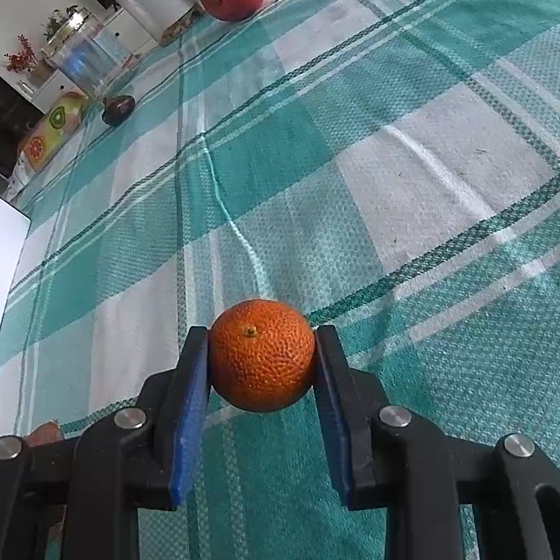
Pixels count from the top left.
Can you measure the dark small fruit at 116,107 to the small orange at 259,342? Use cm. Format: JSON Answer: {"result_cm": 39.0}
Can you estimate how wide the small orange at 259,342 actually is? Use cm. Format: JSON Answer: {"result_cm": 2.7}
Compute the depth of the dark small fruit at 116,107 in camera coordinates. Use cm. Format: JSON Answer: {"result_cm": 42.1}
